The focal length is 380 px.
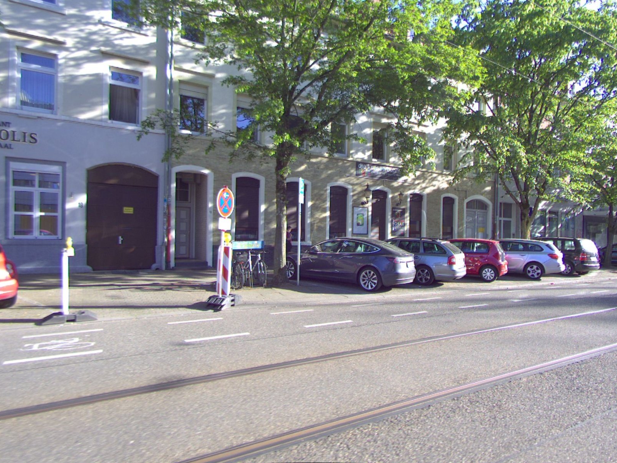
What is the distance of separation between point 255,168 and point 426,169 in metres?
9.77

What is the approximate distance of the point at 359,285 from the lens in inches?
418

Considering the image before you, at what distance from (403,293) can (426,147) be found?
15.9 ft

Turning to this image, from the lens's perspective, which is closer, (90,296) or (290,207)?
(90,296)

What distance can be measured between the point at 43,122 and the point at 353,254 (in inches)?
404

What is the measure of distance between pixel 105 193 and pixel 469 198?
19020mm

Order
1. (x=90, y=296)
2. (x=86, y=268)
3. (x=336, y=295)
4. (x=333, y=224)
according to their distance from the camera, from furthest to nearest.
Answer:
(x=333, y=224) → (x=86, y=268) → (x=336, y=295) → (x=90, y=296)

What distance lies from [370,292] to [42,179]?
10633 mm

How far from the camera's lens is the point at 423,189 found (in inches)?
793

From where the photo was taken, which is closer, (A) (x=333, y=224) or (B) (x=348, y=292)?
(B) (x=348, y=292)

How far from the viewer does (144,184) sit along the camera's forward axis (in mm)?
13587

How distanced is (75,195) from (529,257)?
16.7 metres

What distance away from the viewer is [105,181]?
1300cm

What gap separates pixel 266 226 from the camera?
15670mm

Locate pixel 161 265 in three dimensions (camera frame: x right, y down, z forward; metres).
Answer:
(-4.98, 1.12, 12.97)

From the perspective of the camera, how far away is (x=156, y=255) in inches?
533

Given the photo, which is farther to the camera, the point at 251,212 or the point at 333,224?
the point at 333,224

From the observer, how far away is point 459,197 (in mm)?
21634

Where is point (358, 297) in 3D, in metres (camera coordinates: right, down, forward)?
(1.16, 1.46, 8.71)

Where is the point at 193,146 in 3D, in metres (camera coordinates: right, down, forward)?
(-4.25, -3.03, 14.14)

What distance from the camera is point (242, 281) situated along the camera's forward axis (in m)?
10.1

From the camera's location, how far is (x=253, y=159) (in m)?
15.3

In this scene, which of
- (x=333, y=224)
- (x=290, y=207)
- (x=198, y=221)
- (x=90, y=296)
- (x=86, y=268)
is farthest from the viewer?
(x=333, y=224)
